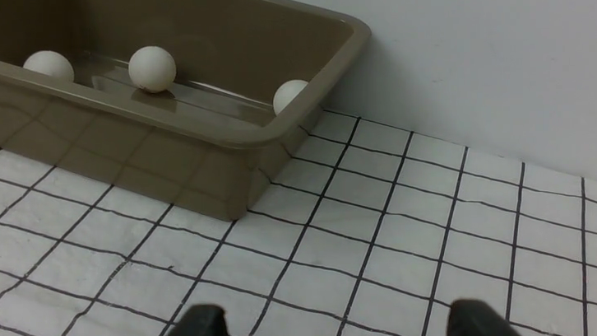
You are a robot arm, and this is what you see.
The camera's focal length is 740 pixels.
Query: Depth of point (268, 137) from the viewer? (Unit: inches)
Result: 17.8 inches.
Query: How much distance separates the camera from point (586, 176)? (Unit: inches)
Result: 24.3 inches.
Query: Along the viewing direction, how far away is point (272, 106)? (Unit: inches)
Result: 26.2 inches.
